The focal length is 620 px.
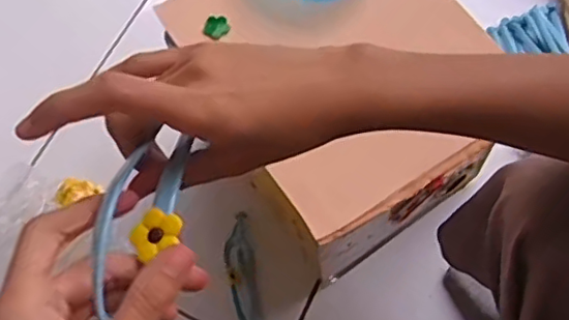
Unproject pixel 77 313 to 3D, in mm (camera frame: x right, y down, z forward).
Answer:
(-84, 63, 262)

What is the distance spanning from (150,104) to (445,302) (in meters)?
0.538

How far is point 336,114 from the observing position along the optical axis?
297 mm

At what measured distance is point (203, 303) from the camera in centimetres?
73.1

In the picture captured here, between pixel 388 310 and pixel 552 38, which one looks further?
pixel 552 38

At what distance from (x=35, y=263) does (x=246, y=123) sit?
0.102m

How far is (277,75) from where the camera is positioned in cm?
29.4

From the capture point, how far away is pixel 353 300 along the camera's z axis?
719 millimetres

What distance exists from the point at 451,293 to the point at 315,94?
1.579 ft

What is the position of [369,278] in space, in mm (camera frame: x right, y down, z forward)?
(101, 138, 724)

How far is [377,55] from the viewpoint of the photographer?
0.312 metres

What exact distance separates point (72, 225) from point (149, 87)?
67mm

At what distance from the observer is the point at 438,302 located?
70.4cm

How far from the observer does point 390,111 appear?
0.993 feet

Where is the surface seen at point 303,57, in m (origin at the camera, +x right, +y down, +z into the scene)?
(0.010, -0.051, 0.308)

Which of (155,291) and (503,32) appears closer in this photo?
(155,291)

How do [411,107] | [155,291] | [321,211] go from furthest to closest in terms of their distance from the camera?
1. [321,211]
2. [411,107]
3. [155,291]

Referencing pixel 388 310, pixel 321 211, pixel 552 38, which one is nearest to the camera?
pixel 321 211

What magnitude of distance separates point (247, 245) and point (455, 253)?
10.03 inches

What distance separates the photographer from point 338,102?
296 millimetres

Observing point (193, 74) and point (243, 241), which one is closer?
point (193, 74)

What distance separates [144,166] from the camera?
31.5 centimetres

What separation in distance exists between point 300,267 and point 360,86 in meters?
0.463
